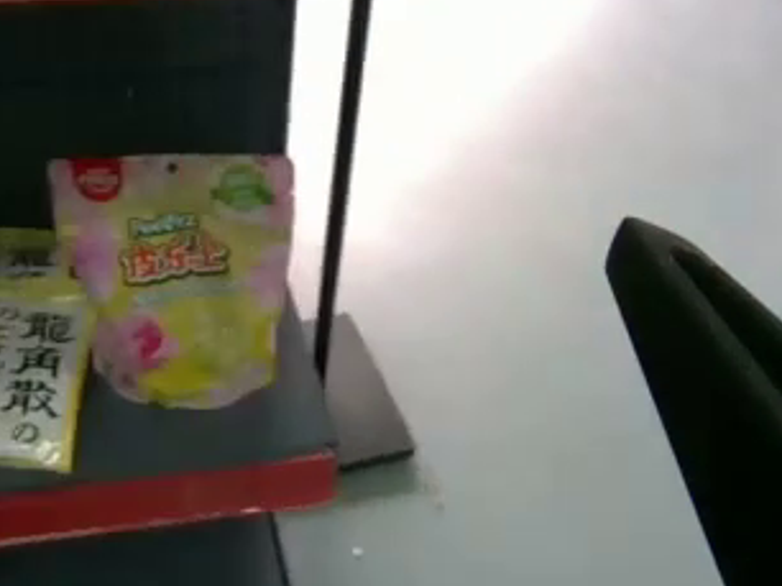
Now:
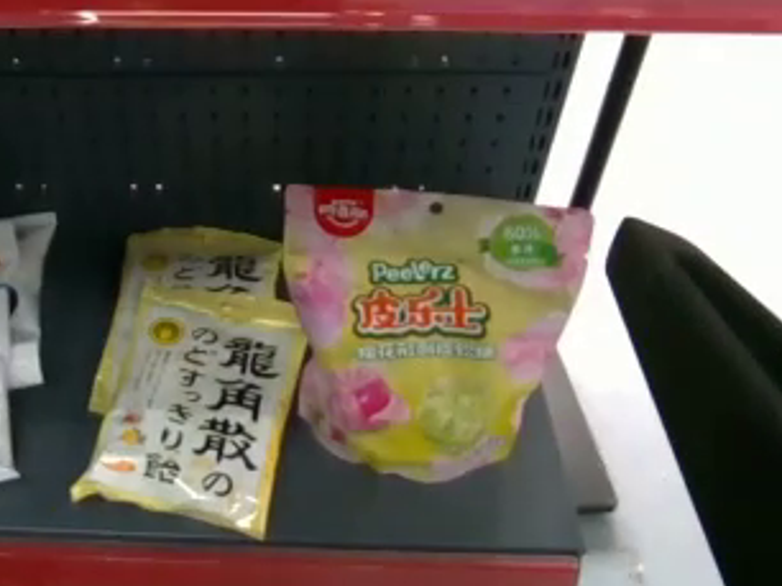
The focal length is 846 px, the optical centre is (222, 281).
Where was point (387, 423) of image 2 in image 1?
[163, 360]
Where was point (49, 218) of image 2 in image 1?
out of view
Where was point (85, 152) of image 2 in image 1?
out of view
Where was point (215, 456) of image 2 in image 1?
[21, 410]
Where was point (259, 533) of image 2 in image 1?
[65, 468]
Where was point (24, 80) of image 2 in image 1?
out of view
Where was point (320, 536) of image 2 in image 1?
[119, 465]
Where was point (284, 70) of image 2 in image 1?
[54, 77]
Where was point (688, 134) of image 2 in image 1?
[449, 129]
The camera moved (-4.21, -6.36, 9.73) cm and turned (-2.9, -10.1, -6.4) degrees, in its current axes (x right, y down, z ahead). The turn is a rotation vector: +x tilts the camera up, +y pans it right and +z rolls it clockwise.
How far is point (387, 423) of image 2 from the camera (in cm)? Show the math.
Same point in image 1: (163, 360)
Lens distortion: small
With the camera's turn undone = (163, 360) rotated by (2.9, 10.1, 6.4) degrees = (306, 318)
Shift in y = 318 - 423 = -105 px
Pixels from centre = 318 - 281 = 37 px
Depth = (focal length · move down - pixels from centre · move ahead) / shift = (846 · (-6.36) - 37 · 9.73) / (-105) = (-5380.56 - 360.01) / (-105) = -5740.57 / (-105) = 54.7 cm
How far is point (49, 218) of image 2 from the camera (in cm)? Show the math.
Same point in image 1: out of view, so can't triangulate
Depth by eye ≈ 74.5 cm
